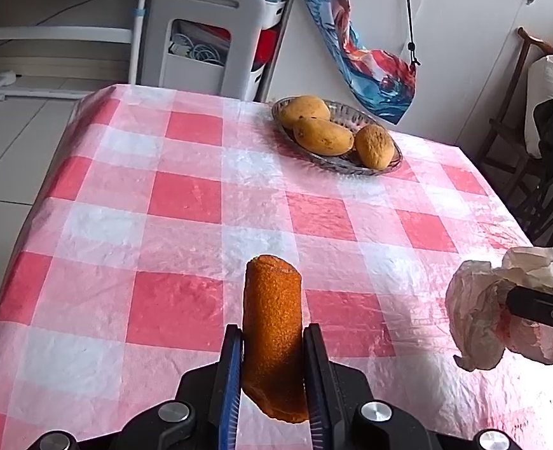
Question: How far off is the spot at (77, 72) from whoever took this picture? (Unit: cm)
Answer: 130.0 centimeters

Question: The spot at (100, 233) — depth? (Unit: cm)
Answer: 24.8 centimeters

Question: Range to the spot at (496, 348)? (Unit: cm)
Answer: 20.8 centimeters

